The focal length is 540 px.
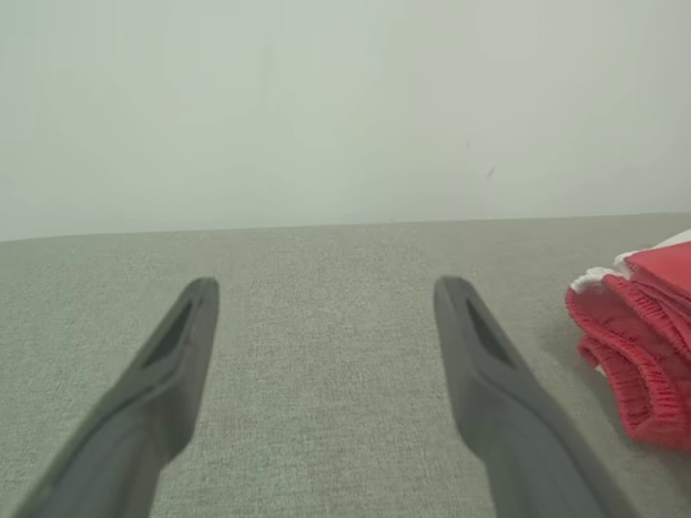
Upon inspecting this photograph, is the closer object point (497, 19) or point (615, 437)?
point (615, 437)

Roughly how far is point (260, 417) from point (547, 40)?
0.546m

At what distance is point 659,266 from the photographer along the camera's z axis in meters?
0.259

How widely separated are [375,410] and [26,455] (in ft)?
0.557

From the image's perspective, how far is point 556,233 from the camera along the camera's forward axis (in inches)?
18.59

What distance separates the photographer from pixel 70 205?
2.033 ft

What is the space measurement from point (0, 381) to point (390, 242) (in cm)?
29.1

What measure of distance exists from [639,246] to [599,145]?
272 millimetres

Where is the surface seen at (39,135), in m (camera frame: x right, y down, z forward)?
(-0.338, -0.137, 0.584)

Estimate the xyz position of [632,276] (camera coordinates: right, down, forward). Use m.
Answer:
(0.138, 0.009, 0.264)

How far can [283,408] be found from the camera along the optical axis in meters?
0.272

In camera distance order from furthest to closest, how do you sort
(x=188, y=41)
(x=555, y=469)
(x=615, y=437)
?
(x=188, y=41) → (x=615, y=437) → (x=555, y=469)

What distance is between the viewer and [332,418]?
26.6 centimetres

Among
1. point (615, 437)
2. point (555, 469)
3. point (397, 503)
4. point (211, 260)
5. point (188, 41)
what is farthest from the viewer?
point (188, 41)

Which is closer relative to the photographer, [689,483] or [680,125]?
[689,483]

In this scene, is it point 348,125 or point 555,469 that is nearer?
point 555,469

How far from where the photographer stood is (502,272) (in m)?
0.398

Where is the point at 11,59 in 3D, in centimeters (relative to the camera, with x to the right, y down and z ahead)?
(-34.9, -21.0, 55.0)

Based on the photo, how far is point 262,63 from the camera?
587mm

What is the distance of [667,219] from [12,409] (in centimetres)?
54.3

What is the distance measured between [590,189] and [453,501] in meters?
0.570

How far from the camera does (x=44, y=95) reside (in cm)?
56.8

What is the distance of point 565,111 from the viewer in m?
0.651
